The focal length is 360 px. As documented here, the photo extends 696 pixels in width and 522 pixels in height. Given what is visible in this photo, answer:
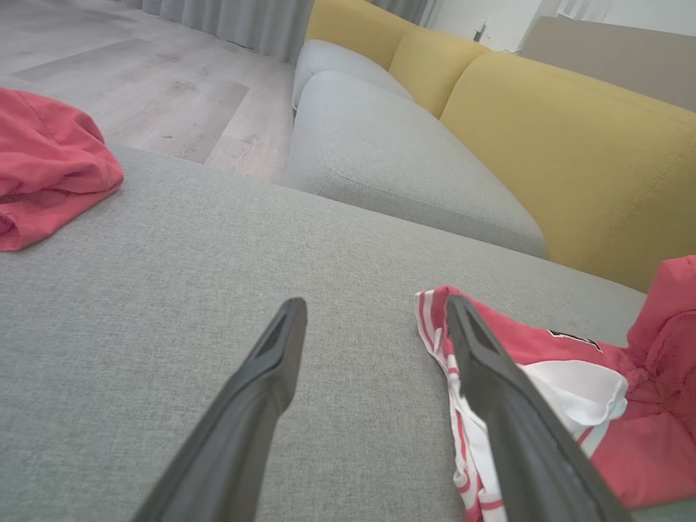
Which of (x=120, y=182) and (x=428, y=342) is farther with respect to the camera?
(x=120, y=182)

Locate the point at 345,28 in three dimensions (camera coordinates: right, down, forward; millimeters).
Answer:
(-15, -1633, 2535)

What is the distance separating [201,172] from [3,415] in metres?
0.301

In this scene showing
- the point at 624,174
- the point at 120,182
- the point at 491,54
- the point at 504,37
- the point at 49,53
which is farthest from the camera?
the point at 504,37

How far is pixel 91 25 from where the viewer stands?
7.076 ft

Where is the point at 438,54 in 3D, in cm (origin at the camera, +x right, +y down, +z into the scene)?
(46.3, -105.7, 181.3)

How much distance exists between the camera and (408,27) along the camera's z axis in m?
2.508

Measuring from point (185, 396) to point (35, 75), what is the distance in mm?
1746

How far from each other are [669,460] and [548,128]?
3.014 feet

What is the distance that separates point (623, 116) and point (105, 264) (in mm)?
964

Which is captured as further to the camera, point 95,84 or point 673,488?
point 95,84

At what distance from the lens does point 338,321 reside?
0.859 ft

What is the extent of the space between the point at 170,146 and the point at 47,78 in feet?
2.001

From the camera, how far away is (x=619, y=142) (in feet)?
2.343

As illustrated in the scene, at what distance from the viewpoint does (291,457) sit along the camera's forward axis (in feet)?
0.588

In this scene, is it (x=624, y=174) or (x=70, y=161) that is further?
(x=624, y=174)

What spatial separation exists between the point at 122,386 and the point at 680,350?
1.241 ft

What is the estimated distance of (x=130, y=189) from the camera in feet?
1.070

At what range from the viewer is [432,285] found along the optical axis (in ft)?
1.116

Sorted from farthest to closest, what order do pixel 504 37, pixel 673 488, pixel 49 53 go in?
pixel 504 37 → pixel 49 53 → pixel 673 488

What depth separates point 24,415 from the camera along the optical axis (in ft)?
0.525

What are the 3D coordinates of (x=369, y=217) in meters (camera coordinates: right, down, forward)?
(0.027, -0.054, 0.444)

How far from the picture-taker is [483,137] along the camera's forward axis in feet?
4.028
